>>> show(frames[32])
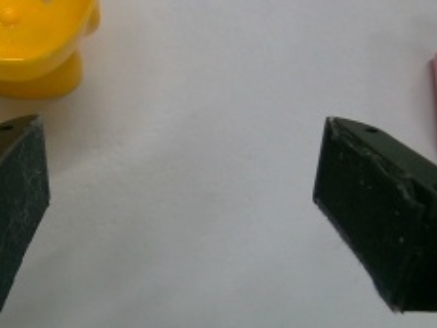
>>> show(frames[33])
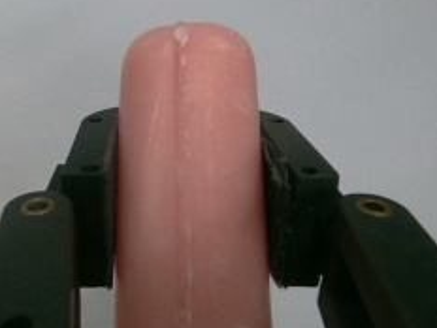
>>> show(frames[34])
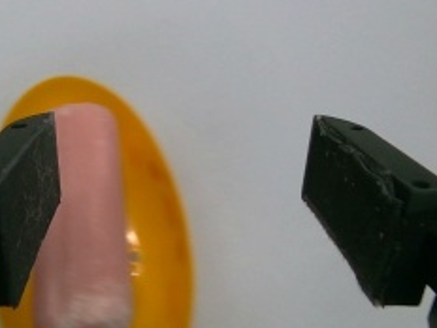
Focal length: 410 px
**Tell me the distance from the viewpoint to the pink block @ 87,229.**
about 11.6 centimeters

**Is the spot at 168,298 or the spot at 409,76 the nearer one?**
the spot at 168,298

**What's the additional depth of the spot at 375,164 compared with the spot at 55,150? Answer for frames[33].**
about 4.6 centimeters

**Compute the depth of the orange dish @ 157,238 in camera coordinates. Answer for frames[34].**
about 16.9 centimeters

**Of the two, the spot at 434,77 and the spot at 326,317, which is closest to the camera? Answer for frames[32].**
the spot at 326,317

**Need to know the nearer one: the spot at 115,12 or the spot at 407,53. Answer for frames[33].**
the spot at 115,12

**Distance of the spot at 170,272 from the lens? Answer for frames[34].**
about 16.3 centimeters

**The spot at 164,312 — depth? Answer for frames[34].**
about 16.0 centimeters

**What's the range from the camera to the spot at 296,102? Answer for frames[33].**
about 23.9 centimeters

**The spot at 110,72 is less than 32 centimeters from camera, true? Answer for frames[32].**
yes

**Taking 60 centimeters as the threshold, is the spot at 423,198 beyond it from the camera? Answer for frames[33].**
no

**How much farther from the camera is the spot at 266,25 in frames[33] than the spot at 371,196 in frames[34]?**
16.6 centimeters

